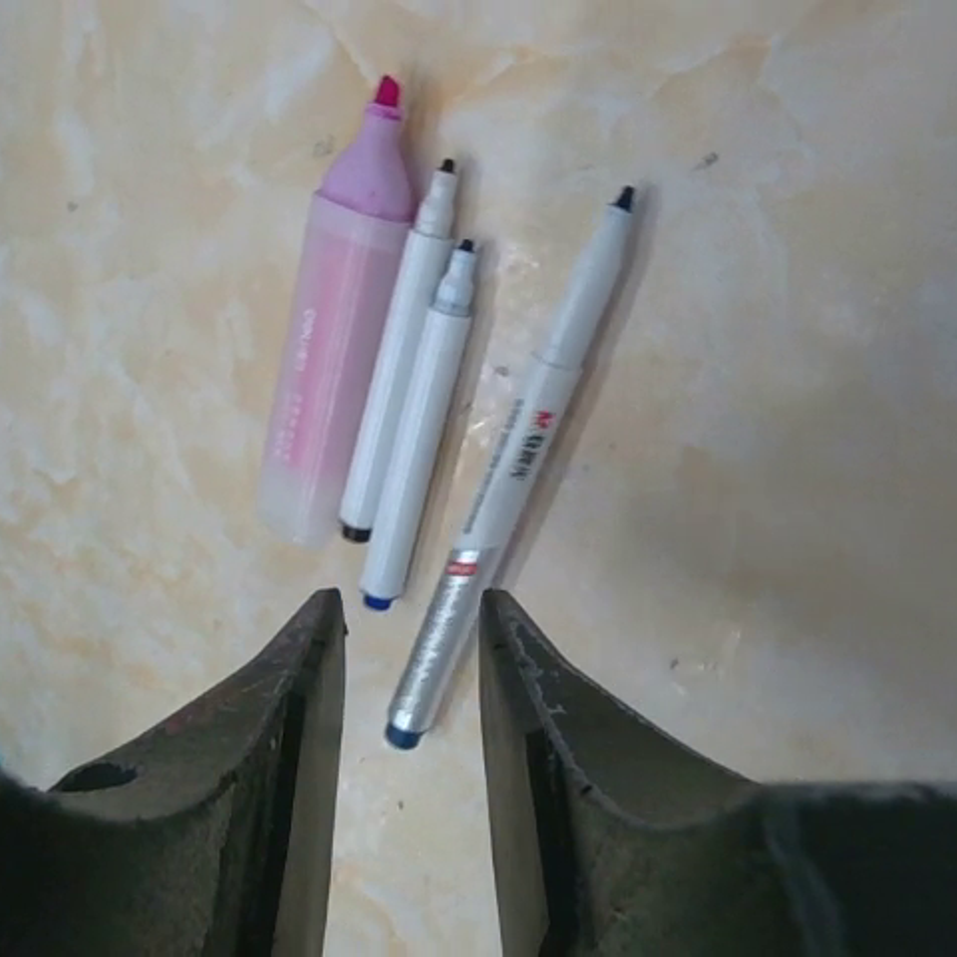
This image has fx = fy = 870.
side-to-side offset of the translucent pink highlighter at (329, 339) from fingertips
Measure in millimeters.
The arm's lateral step to align the jaws with the translucent pink highlighter at (329, 339) is 19 mm to the left.

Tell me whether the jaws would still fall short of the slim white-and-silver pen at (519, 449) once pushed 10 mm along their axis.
Yes

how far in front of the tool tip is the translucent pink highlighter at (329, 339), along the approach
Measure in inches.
Depth-wise, along the approach, the translucent pink highlighter at (329, 339) lies in front of the fingers by 2.4 in.

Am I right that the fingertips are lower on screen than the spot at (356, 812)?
No.

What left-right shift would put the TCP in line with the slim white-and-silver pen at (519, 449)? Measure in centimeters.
The left/right gap between the gripper fingers and the slim white-and-silver pen at (519, 449) measures 2.0 cm to the right.

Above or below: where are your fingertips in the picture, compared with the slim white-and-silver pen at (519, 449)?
In the picture, the fingertips are below the slim white-and-silver pen at (519, 449).

